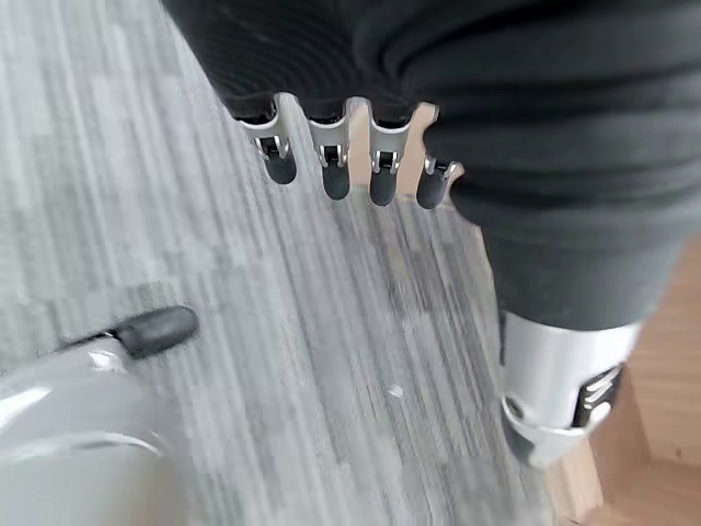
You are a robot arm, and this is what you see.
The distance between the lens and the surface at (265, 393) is 0.610m.
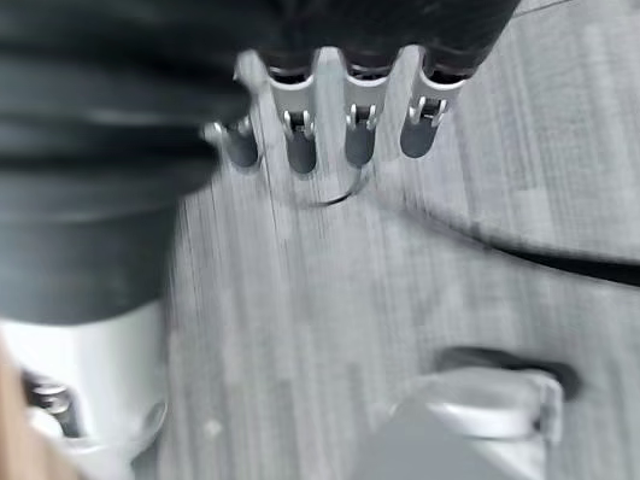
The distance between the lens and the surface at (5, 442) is 0.721m.
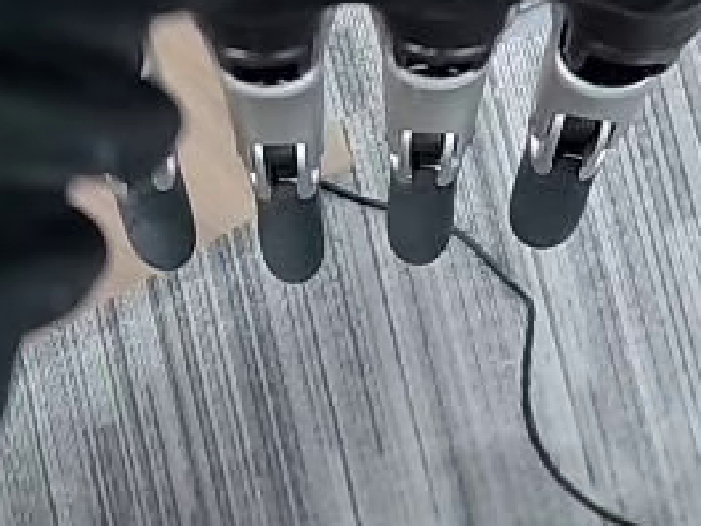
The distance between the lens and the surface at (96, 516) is 0.687m.
